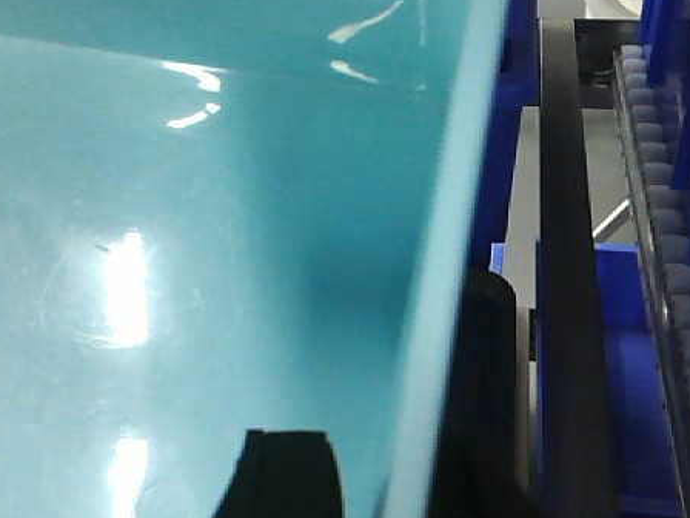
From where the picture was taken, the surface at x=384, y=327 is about 7.9 in away.
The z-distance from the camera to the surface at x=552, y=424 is 16.7 in.
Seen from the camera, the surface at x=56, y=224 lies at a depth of 7.8 in.
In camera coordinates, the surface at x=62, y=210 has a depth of 7.9 in.
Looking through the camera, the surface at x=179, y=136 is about 8.3 in away.
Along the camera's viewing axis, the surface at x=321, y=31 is 8.0 in out.
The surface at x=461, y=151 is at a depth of 4.5 in.
